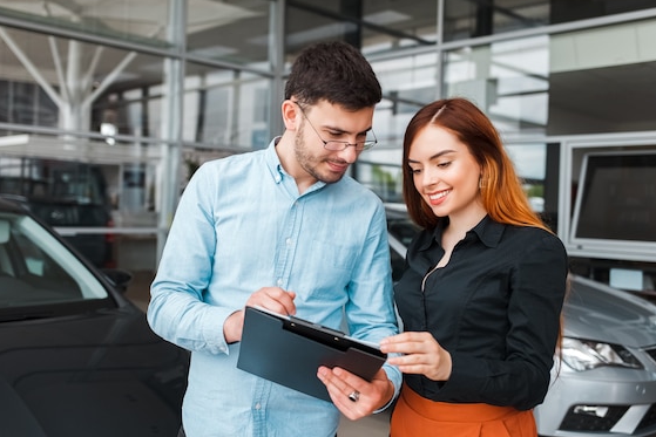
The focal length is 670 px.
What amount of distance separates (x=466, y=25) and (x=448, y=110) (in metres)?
6.34

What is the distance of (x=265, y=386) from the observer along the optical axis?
4.87 ft

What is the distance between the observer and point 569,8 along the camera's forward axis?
664 cm

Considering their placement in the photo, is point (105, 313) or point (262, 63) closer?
point (105, 313)

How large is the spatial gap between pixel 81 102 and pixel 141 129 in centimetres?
78

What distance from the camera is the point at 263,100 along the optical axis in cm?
940

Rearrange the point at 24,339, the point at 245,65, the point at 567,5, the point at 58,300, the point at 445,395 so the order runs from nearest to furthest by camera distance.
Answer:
1. the point at 445,395
2. the point at 24,339
3. the point at 58,300
4. the point at 567,5
5. the point at 245,65

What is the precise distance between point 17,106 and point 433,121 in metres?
6.81

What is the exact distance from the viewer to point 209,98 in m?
8.83

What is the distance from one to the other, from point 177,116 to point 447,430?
24.6ft

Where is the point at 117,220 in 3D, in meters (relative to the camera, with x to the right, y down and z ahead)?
(-2.49, 0.03, 7.98)

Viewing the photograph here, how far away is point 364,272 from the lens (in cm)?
162

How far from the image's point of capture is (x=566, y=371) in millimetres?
3442

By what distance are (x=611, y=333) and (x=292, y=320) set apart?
2904mm

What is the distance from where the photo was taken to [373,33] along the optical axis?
847 cm

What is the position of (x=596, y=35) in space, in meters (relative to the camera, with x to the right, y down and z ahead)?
(2.60, -1.77, 6.45)

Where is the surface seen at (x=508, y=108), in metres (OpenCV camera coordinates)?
(1.90, -1.16, 7.04)

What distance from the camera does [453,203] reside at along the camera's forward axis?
1592mm

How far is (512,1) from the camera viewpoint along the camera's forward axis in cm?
709

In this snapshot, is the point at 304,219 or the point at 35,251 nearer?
the point at 304,219

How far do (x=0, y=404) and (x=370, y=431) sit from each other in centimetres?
254

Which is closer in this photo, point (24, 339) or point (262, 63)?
point (24, 339)

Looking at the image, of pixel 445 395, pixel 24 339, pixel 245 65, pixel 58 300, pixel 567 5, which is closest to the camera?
pixel 445 395
